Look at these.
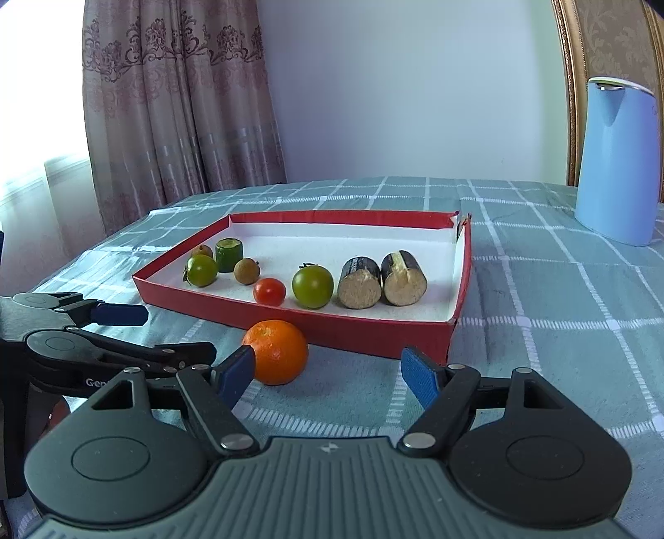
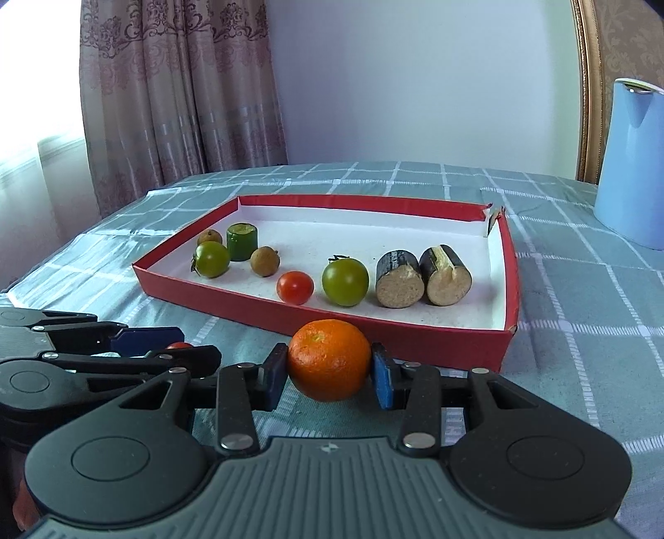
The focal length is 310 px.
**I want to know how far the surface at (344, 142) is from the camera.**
Approx. 46.5 inches

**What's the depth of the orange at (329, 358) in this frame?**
Approx. 4.7 inches

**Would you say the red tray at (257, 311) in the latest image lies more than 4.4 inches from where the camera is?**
Yes

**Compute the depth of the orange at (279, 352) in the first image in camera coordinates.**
Approx. 7.0 inches

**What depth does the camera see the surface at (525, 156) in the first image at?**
Approx. 32.6 inches

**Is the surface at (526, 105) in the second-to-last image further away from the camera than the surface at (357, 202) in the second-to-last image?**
Yes

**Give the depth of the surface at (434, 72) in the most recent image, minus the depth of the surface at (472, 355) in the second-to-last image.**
26.3 inches

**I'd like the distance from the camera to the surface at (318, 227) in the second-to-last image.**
Approx. 14.9 inches

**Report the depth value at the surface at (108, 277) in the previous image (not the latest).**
Approx. 15.0 inches

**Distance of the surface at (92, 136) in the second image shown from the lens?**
Approx. 25.2 inches

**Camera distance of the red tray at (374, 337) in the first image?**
Approx. 7.3 inches

